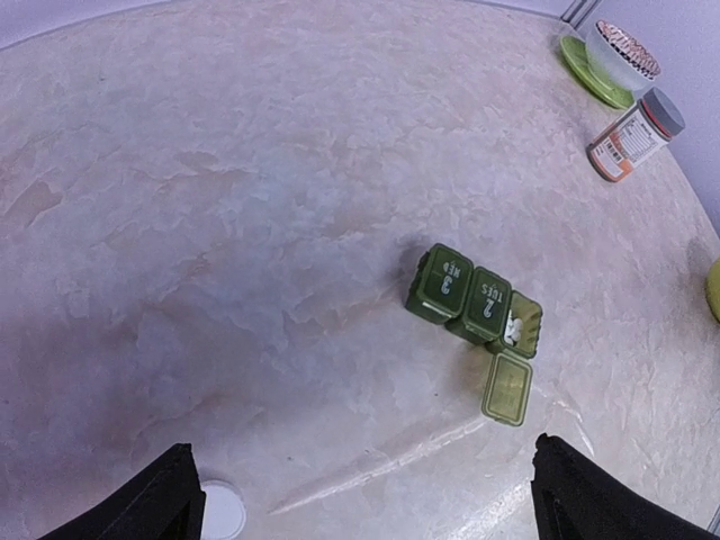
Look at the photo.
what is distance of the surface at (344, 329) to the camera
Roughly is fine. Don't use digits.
two hundred nineteen millimetres
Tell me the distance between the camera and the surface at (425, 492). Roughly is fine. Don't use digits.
one hundred ninety-five millimetres
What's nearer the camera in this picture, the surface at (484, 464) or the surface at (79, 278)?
the surface at (79, 278)
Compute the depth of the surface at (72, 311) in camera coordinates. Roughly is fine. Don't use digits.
one hundred seventy-four millimetres
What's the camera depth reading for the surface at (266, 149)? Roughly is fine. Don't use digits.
two hundred forty-nine millimetres
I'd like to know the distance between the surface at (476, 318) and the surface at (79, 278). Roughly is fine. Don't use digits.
two hundred twenty-five millimetres
